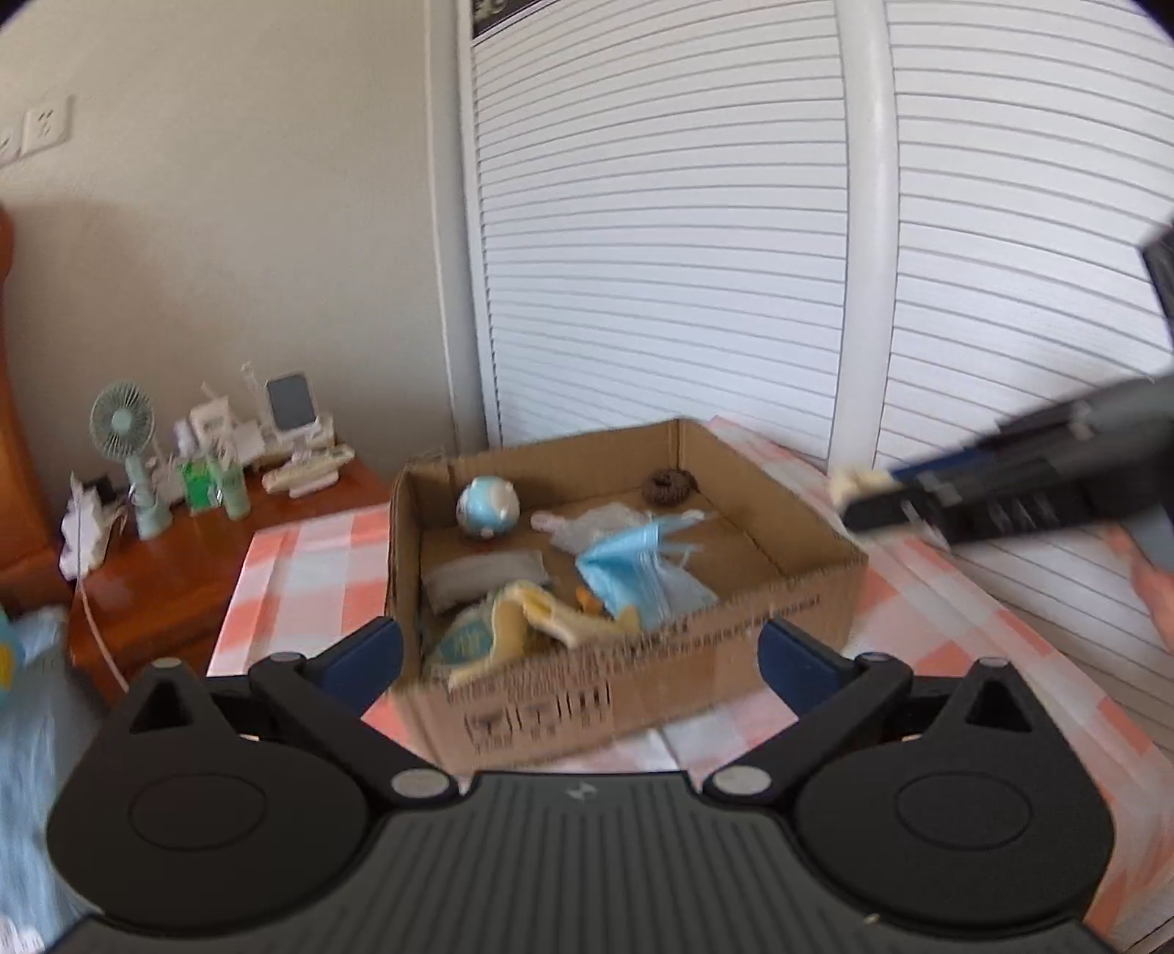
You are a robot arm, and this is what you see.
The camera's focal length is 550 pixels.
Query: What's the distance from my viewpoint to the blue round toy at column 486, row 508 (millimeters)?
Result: The camera sees the blue round toy at column 486, row 508 at a depth of 400 mm.
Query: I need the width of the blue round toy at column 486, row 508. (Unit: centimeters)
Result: The span of the blue round toy at column 486, row 508 from edge to edge is 4.8 cm.
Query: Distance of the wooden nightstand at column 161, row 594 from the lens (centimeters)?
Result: The z-distance from the camera to the wooden nightstand at column 161, row 594 is 46.9 cm.
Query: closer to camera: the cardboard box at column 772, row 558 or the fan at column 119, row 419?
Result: In the comparison between the cardboard box at column 772, row 558 and the fan at column 119, row 419, the closer to the camera is the cardboard box.
